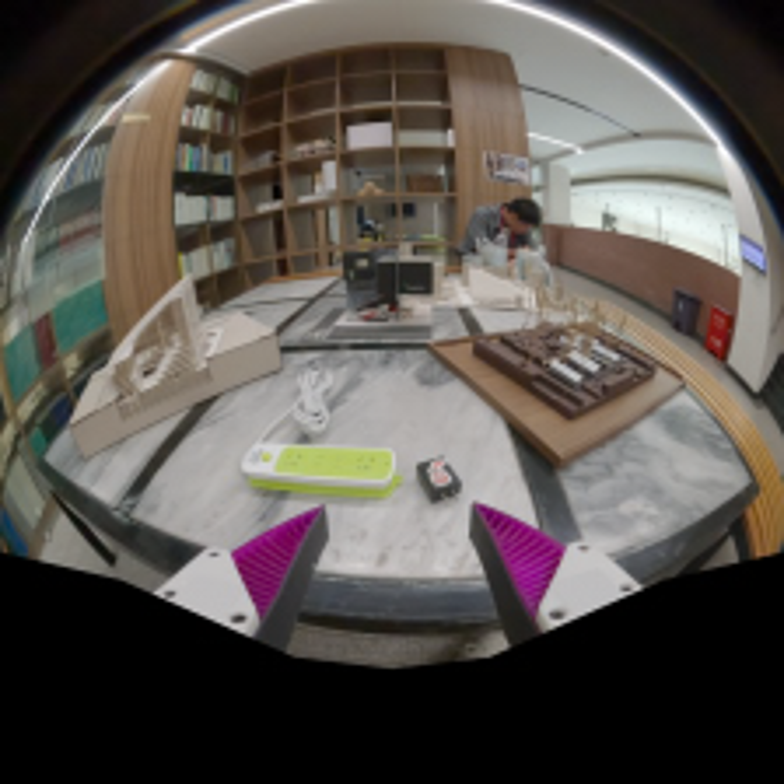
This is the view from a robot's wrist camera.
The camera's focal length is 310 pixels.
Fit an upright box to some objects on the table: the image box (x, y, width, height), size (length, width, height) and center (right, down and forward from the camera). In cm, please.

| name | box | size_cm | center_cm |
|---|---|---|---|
| small black box | [416, 458, 46, 46] | [5.3, 3.8, 2.3] | [5.3, 10.7, 35.0] |
| green power strip | [242, 441, 160, 56] | [19.5, 5.6, 3.1] | [-9.1, 10.1, 36.3] |

